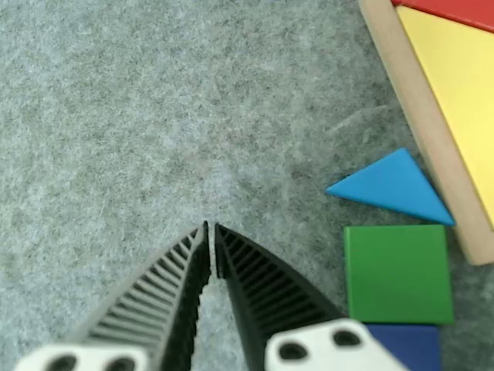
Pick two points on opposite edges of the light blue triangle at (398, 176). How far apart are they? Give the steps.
True size ≈ 2.4 cm
Edges: (390, 209), (406, 148)
Size in pixels = √((406 - 390)² + (209 - 148)²) = 63 px
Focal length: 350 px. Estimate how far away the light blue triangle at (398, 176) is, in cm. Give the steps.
Depth = focal length · true size / size in pixels = 350 · 2.4 / 63 = 13.3 cm
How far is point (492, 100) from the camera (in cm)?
13.4
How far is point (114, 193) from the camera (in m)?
0.168
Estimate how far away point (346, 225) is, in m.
0.141
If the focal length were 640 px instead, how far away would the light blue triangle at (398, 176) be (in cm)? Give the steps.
Depth = focal length · true size / size in pixels = 640 · 2.4 / 63 = 24.4 cm
